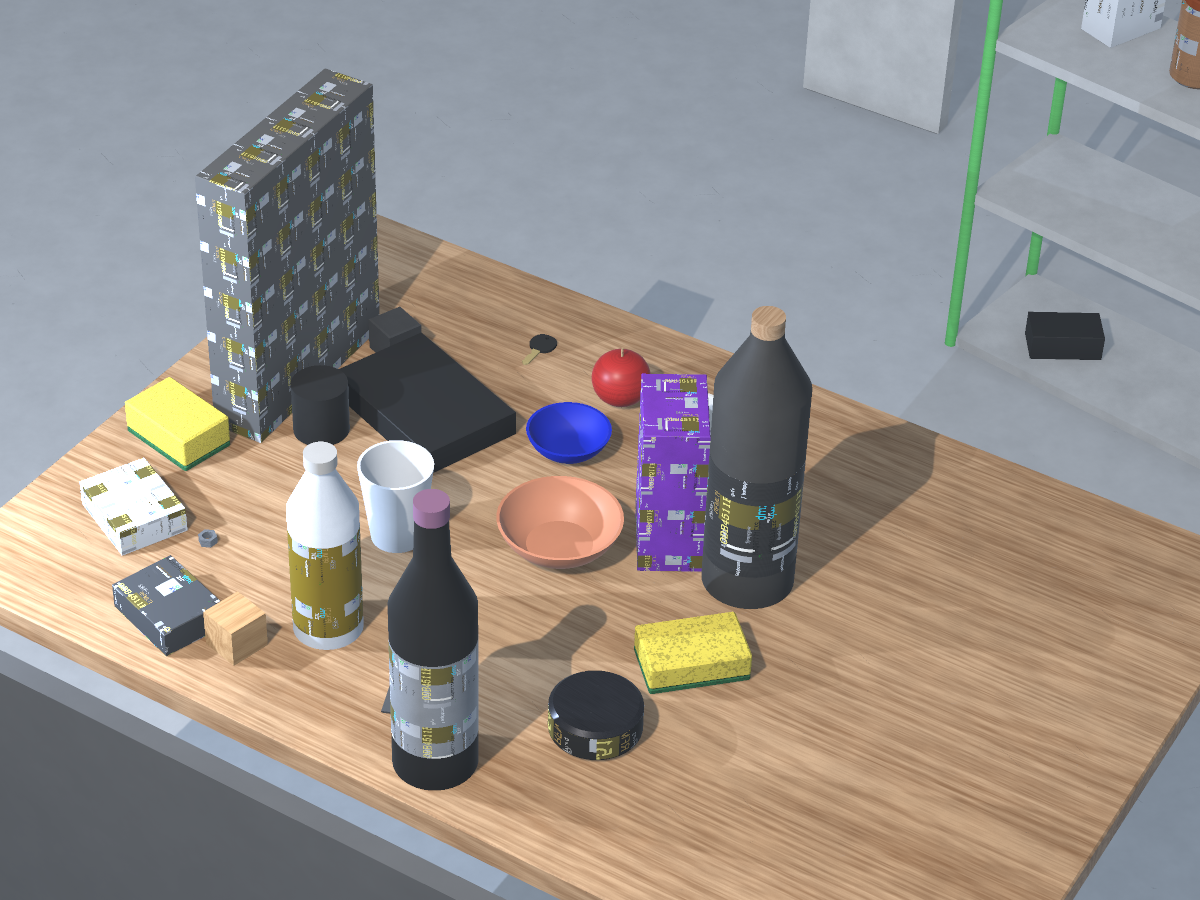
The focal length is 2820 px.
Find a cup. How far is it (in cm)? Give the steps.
Location: (393, 490)
Edge pixels: (395, 440), (395, 552)
Span in the image = 552 - 440 = 112 px
Actual span ≈ 10.6 cm
Depth = focal length * actual span / span in the image = 2820 * 10.6 / 112 = 266.9 cm
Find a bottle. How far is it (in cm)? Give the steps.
Location: (756, 468)
Edge pixels: (709, 454), (805, 460)
Span in the image = sqrt((805 - 709)^2 + (460 - 454)^2) = 96 px
Actual span ≈ 8.7 cm
Depth = focal length * actual span / span in the image = 2820 * 8.7 / 96 = 255.6 cm
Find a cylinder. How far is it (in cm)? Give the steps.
Location: (320, 405)
Edge pixels: (292, 406), (348, 404)
Span in the image = sqrt((348 - 292)^2 + (406 - 404)^2) = 56 px
Actual span ≈ 5.5 cm
Depth = focal length * actual span / span in the image = 2820 * 5.5 / 56 = 277.0 cm
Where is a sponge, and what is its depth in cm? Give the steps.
Location: (692, 652)
Edge pixels: (638, 660), (747, 645)
Span in the image = sqrt((747 - 638)^2 + (660 - 645)^2) = 110 px
Actual span ≈ 10.1 cm
Depth = focal length * actual span / span in the image = 2820 * 10.1 / 110 = 258.9 cm
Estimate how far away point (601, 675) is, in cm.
251.4
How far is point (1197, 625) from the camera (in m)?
2.64
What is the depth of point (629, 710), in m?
2.48
